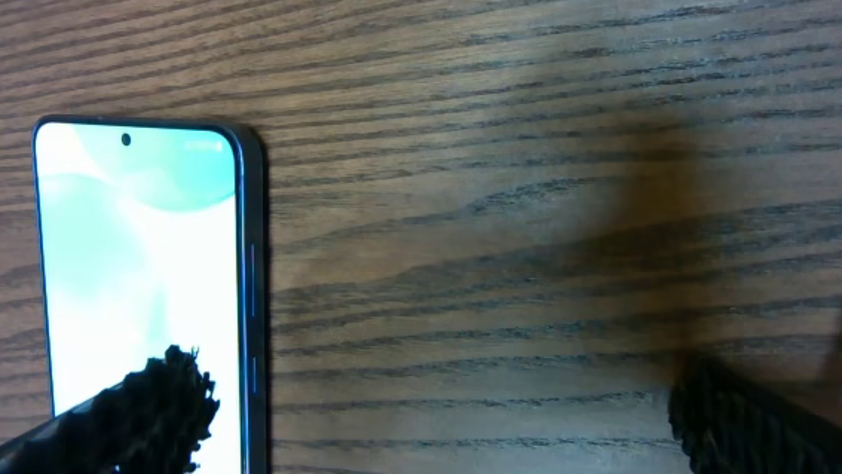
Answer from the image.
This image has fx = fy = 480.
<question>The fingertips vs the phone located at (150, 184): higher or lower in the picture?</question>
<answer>Lower.</answer>
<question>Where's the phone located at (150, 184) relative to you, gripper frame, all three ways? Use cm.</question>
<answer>7.9 centimeters to the left, then 2.4 centimeters up, then 4.3 centimeters forward.</answer>
